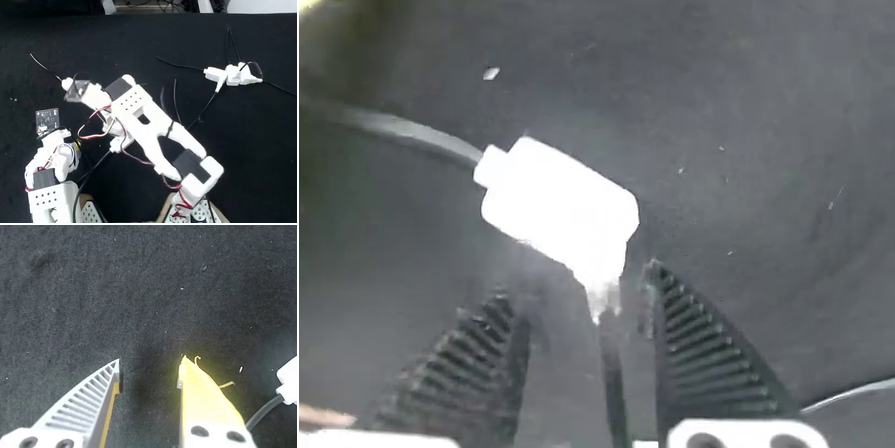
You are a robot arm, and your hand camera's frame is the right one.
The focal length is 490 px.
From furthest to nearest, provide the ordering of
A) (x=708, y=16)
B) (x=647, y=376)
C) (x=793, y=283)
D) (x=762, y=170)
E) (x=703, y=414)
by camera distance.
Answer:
(x=647, y=376) > (x=793, y=283) > (x=762, y=170) > (x=708, y=16) > (x=703, y=414)

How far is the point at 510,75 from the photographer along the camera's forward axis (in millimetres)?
161

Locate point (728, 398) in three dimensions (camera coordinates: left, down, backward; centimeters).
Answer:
(-2.3, 3.1, -8.9)

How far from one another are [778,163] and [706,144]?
27mm

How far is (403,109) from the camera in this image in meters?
0.166

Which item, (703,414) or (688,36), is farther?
(688,36)

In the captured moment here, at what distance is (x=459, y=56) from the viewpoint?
159mm

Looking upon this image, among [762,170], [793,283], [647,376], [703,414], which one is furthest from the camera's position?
[647,376]

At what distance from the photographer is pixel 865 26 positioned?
0.155 m

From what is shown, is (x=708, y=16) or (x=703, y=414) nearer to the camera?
(x=703, y=414)

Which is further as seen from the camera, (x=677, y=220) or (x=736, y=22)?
(x=677, y=220)

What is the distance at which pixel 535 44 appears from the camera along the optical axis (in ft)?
0.514

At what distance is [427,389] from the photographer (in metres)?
0.089

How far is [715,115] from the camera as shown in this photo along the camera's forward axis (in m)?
0.168

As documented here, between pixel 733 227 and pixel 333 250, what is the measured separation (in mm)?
154

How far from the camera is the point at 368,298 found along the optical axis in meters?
0.201

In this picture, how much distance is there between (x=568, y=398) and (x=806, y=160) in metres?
0.141

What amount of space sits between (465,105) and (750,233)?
4.47 inches

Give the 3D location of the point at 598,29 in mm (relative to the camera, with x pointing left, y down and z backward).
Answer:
(0, -61, -155)

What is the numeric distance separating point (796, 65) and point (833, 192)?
1.96 inches

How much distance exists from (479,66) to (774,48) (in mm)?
94

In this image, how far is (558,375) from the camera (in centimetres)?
21.9

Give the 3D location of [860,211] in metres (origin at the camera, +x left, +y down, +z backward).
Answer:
(-0.096, -0.005, -0.185)
